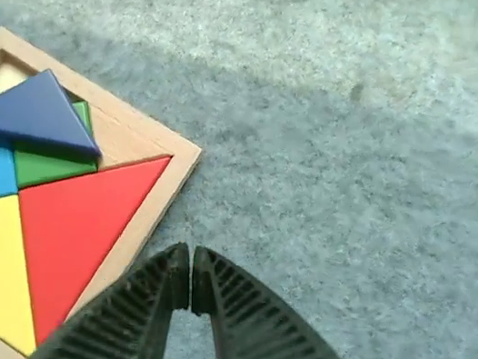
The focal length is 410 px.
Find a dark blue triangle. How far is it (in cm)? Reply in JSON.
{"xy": [34, 112], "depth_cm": 18.0}
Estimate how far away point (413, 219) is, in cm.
19.3
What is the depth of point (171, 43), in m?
0.215
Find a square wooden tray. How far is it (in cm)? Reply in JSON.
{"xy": [129, 137], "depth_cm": 18.8}
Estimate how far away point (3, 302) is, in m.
0.167
